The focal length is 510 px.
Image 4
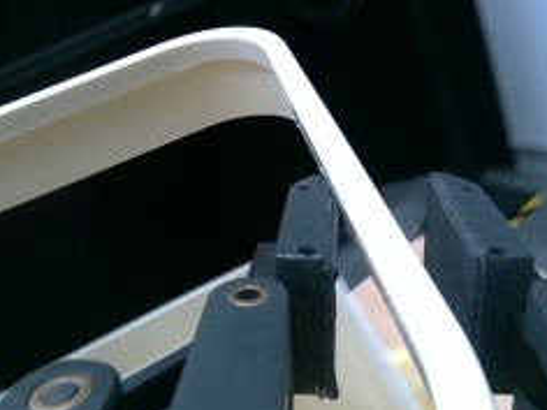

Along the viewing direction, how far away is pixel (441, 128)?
Looks like 5.3ft.
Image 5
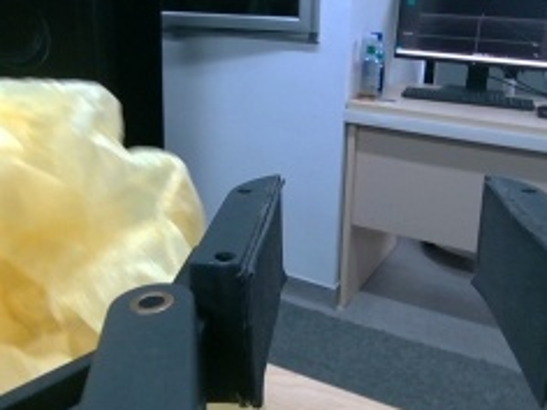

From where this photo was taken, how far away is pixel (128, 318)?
Around 0.2ft.
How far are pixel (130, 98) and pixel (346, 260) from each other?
Just about 2.9ft.
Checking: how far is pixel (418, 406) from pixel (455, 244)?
roughly 1.6ft
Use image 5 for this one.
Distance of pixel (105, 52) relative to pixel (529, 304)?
About 5.3ft.
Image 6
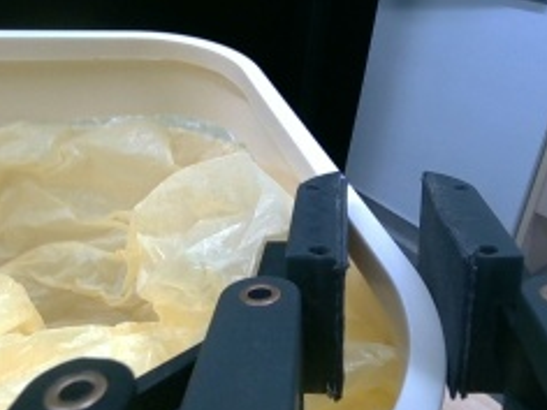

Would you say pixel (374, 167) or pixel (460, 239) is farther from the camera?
Pixel (374, 167) is farther.
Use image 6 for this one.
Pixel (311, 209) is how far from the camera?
It's roughly 0.3ft from the lens.
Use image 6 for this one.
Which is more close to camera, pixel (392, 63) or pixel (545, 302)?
That would be pixel (545, 302).
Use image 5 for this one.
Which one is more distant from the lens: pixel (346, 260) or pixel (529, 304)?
Pixel (346, 260) is farther.
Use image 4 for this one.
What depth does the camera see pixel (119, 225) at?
The depth is 4.6ft.
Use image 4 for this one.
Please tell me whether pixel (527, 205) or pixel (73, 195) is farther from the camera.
Pixel (527, 205) is the more distant one.
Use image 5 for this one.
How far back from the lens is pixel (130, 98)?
Its depth is about 5.3ft.
